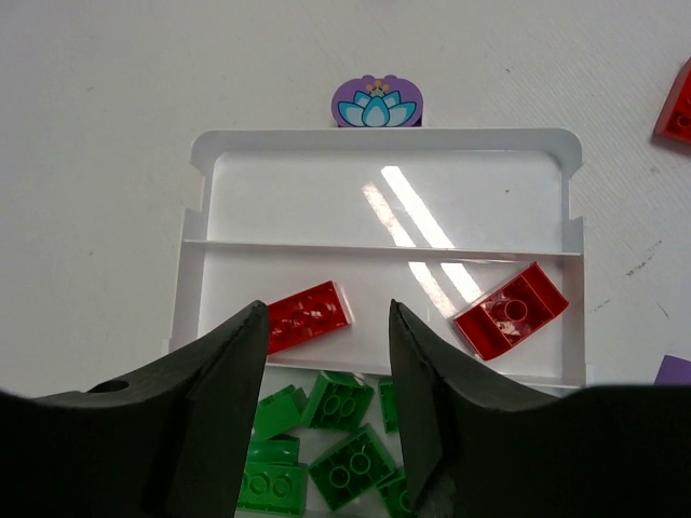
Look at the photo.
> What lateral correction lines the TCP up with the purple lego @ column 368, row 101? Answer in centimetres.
right 2.1
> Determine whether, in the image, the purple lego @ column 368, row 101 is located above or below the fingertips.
Above
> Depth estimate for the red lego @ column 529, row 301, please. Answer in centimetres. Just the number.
24.8
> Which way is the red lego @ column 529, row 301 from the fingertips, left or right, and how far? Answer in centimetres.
right 11.4
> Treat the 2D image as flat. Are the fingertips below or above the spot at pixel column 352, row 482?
Above
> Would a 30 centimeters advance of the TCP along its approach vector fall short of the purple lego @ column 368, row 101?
No
